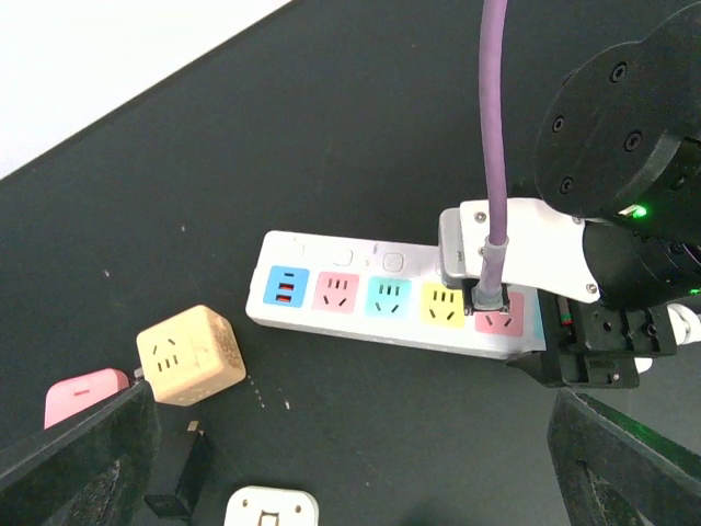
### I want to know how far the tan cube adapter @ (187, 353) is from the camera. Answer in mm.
313 mm.

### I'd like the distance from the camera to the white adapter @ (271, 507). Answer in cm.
30.3 cm.

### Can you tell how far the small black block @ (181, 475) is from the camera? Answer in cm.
29.3 cm.

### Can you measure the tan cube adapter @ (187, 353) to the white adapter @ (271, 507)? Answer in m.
0.125 m.

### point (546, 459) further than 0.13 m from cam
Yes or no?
Yes.

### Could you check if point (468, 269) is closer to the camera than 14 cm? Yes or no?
No.

